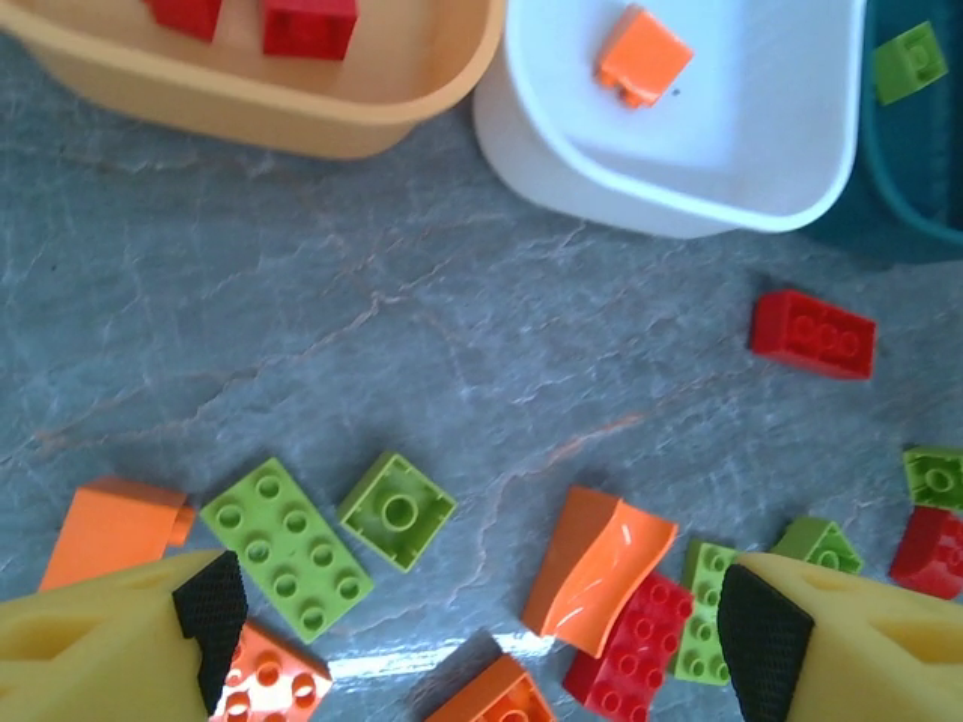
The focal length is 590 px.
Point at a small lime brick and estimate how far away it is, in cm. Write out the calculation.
Location: (911, 60)
Endpoints: (892, 37), (919, 91)
Size in pixels = sqrt((919 - 892)**2 + (91 - 37)**2) = 60 px
Physical size ~ 3.3 cm
Distance = focal length * physical size / size in pixels = 590 * 3.3 / 60 = 32.5 cm
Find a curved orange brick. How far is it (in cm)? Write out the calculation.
Location: (599, 557)
Endpoints: (571, 645), (626, 503)
Size in pixels = sqrt((626 - 571)**2 + (645 - 503)**2) = 152 px
Physical size ~ 6.6 cm
Distance = focal length * physical size / size in pixels = 590 * 6.6 / 152 = 25.6 cm
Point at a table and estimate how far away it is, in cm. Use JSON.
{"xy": [452, 301], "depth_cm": 25.2}
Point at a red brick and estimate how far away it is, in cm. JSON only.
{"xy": [640, 647], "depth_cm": 25.4}
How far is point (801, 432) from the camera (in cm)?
31.8
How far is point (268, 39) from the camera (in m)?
0.216
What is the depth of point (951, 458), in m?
0.325
